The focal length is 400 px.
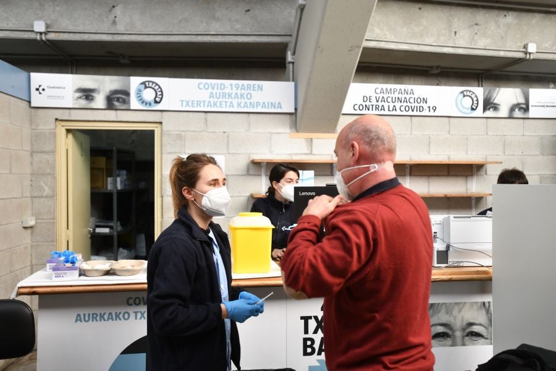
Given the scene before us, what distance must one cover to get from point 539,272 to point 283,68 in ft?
10.9

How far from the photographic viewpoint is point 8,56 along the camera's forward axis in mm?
4156

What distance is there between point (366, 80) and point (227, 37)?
5.31 ft

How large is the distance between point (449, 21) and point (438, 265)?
2.90 metres

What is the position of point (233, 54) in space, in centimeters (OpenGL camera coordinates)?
(-48, 139, -427)

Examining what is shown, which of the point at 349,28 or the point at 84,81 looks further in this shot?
the point at 84,81

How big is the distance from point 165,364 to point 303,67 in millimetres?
2802

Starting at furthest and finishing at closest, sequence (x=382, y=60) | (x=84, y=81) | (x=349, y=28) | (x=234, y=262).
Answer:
(x=382, y=60)
(x=84, y=81)
(x=349, y=28)
(x=234, y=262)

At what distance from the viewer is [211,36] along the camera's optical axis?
12.9 feet

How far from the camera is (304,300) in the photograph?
7.41 ft

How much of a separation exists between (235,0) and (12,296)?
129 inches

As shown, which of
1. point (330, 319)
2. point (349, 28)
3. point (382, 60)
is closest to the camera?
point (330, 319)

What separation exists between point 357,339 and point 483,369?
969 mm

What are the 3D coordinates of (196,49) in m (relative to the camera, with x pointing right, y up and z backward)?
(-0.84, 1.40, -4.14)

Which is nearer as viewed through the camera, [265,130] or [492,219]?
[492,219]

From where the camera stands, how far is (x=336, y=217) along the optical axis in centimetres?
104

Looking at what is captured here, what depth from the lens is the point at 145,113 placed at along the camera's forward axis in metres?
3.76

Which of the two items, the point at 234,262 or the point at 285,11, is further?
the point at 285,11

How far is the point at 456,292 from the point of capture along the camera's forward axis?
2.35 meters

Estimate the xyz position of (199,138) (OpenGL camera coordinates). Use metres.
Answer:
(-0.75, 0.45, -3.82)

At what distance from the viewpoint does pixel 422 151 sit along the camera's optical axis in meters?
4.17

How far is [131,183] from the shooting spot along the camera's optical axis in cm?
475

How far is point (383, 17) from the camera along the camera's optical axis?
4.00m
